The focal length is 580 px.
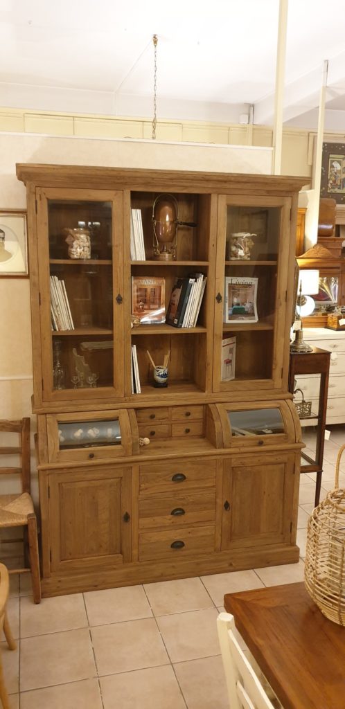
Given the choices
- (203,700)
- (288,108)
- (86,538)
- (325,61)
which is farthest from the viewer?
(288,108)

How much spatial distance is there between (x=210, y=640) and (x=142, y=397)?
1.19 m

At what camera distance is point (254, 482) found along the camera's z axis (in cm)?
311

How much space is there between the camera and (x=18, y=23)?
416 centimetres

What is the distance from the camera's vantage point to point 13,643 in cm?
248

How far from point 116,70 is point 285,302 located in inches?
132

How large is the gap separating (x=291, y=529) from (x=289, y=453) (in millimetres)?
442

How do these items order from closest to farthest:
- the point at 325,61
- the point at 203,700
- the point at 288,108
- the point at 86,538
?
the point at 203,700, the point at 86,538, the point at 325,61, the point at 288,108

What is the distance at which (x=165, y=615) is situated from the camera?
2.75 meters

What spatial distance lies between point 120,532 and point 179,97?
4831 mm

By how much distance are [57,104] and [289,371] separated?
4.01 metres

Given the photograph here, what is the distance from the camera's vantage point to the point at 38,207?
2.69m

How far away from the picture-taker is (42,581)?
2.86 m

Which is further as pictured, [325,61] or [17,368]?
[325,61]

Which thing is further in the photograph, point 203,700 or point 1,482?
point 1,482

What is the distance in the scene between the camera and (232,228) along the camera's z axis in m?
3.00

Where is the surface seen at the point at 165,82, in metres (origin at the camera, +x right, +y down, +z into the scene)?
(-0.06, -2.64, 5.59)

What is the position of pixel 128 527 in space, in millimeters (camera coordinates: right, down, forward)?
(-224, 884, 2938)

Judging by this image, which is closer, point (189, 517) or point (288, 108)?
point (189, 517)

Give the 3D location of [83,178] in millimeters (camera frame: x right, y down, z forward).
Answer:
(-417, -823, 2703)

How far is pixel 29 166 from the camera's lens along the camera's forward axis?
2.60m

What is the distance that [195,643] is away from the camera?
255 cm

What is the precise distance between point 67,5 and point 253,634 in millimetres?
3963
